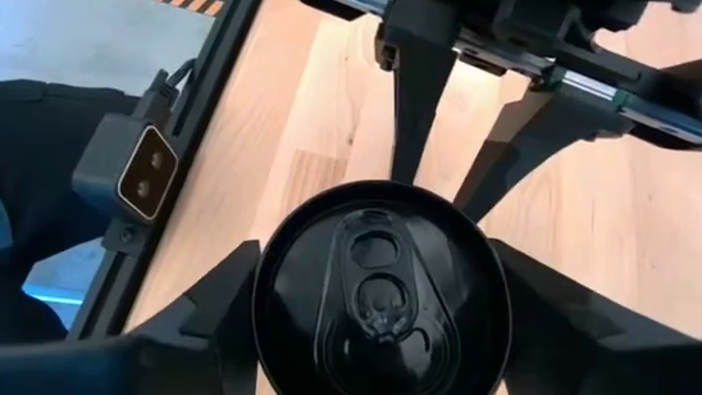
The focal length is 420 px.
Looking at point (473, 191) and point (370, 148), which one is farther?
point (370, 148)

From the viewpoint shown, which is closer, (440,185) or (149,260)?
(149,260)

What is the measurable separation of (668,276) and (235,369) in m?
0.28

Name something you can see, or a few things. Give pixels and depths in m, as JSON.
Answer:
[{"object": "black lid", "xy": [383, 299], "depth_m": 0.085}]

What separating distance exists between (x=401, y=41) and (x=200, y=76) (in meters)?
0.19

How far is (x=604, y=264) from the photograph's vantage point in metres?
0.26

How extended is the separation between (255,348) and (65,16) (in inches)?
52.58

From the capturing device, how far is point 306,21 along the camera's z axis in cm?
31.3

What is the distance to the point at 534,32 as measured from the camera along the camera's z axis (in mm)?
135

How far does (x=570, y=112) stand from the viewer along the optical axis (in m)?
0.14

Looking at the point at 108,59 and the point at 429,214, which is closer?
the point at 429,214

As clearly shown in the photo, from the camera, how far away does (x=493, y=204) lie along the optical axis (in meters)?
0.17

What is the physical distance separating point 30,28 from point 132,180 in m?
1.20

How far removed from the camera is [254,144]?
0.889ft

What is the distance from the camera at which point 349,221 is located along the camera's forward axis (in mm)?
92

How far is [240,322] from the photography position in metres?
0.08

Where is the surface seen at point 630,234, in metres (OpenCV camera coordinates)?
(0.177, 0.023, 0.271)

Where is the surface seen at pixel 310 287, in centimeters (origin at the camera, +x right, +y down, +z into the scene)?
(-0.9, 1.9, 8.8)
